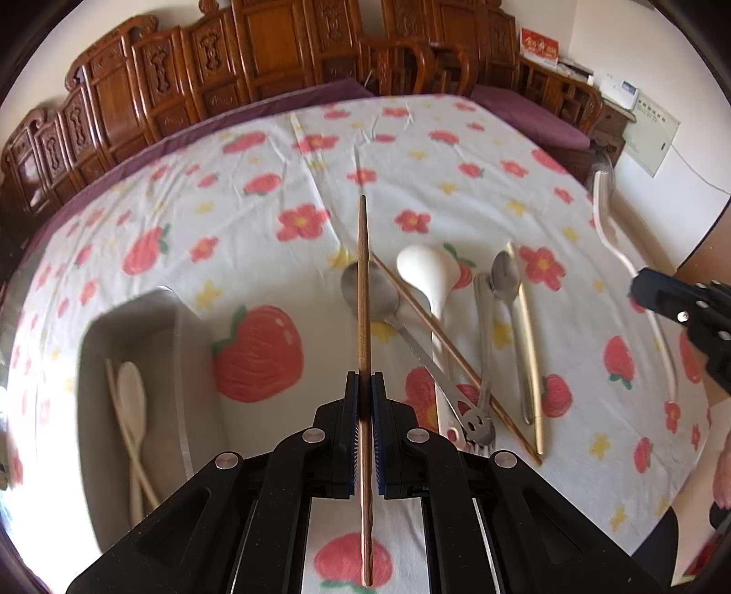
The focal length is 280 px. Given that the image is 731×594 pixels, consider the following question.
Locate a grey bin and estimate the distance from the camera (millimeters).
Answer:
[196,357], 166 millimeters

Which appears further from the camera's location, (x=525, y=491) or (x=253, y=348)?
(x=253, y=348)

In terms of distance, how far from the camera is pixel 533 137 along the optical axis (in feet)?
2.066

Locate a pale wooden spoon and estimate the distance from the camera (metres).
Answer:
(132, 393), 0.157 metres

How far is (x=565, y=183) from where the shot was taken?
0.315 m

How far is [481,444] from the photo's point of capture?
0.154 metres

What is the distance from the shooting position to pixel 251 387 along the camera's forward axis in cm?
18.5

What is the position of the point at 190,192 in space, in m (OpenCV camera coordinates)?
(-0.244, -0.166, 0.314)

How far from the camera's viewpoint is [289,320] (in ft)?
0.693

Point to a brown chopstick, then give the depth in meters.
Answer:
[363,293], 0.147 meters

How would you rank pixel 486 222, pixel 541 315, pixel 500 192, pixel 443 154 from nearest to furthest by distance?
1. pixel 541 315
2. pixel 486 222
3. pixel 500 192
4. pixel 443 154

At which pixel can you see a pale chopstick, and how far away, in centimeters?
(526, 329), 20.1 centimeters

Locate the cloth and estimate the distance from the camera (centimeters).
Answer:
(274, 192), 29.4 centimeters

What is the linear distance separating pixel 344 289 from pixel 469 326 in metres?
0.100

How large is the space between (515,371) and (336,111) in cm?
50.5

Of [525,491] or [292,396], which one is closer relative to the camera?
[525,491]

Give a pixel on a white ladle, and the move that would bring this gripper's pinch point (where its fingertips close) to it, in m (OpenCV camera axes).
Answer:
[430,274], offset (0.049, -0.062, 0.073)

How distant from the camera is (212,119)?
0.748m

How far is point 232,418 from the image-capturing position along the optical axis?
0.174 metres

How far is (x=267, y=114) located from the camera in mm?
693

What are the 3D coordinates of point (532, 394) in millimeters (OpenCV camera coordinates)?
(124, 61, 175)

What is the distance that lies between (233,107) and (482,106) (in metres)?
0.909

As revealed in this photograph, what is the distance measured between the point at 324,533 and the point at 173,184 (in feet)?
1.574
